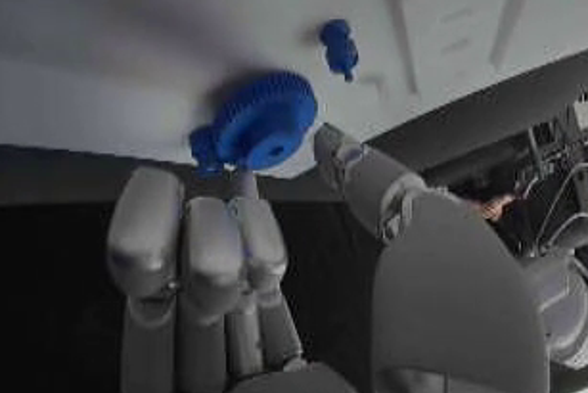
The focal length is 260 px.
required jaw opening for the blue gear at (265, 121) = 4.1 centimeters
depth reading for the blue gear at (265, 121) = 12.7 centimeters
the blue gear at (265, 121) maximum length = 7.4 centimeters
